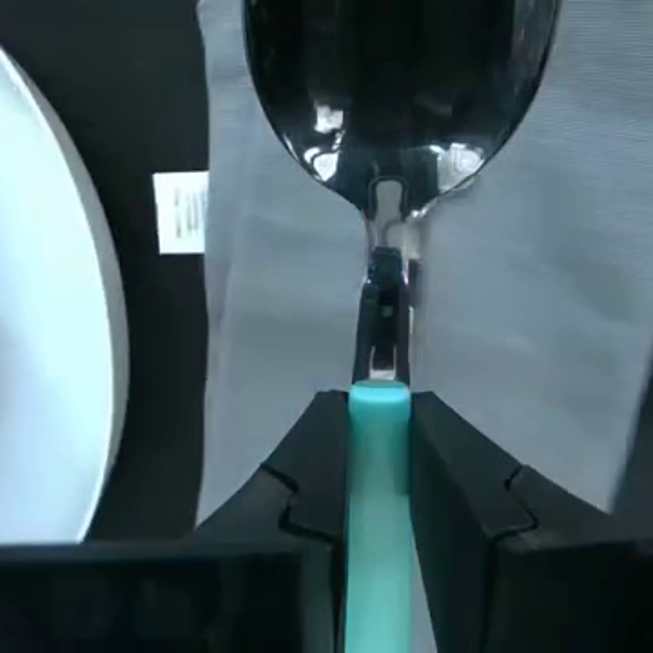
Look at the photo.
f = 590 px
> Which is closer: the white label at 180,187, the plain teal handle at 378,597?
the plain teal handle
